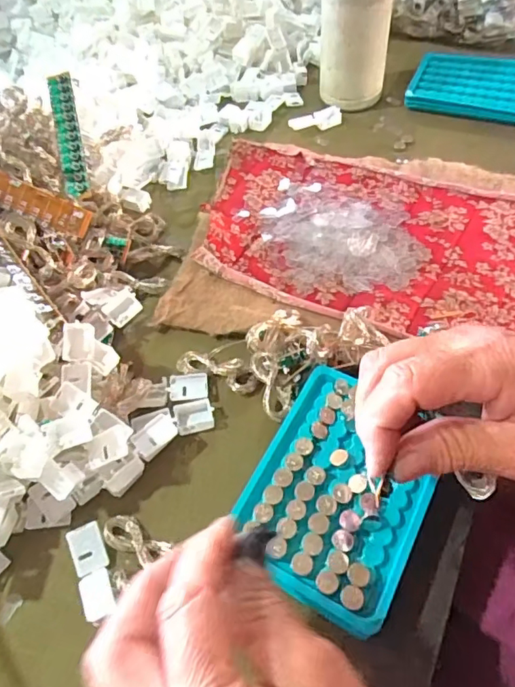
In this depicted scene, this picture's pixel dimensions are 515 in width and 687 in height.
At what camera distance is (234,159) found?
51.1 cm

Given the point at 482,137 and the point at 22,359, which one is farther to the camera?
the point at 482,137

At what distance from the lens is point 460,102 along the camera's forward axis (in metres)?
0.519

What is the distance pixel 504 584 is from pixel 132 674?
9.24 inches

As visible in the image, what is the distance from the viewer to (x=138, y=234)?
1.536 ft

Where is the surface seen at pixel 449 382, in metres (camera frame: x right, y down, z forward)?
(0.083, 0.017, 0.229)

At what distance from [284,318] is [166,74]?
37.1 centimetres

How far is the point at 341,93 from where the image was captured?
0.537 metres

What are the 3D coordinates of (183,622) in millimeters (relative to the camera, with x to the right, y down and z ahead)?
(-25, 94, 180)

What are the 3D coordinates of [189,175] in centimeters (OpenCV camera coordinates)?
(-6.9, -17.1, 51.7)

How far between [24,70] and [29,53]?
25mm

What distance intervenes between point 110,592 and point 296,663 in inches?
6.05

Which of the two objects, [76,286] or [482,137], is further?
[482,137]

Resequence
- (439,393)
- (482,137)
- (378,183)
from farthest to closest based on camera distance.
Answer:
(482,137) > (378,183) > (439,393)

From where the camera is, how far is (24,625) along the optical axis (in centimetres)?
30.3

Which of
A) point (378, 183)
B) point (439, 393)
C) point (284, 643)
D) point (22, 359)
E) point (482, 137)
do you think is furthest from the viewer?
point (482, 137)

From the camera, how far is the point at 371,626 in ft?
0.889

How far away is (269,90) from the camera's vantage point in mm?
576

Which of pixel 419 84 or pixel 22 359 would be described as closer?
pixel 22 359

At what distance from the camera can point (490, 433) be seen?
0.241 metres

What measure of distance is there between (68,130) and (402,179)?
29.5cm

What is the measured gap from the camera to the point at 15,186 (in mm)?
379

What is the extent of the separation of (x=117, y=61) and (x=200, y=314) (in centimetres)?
35.8
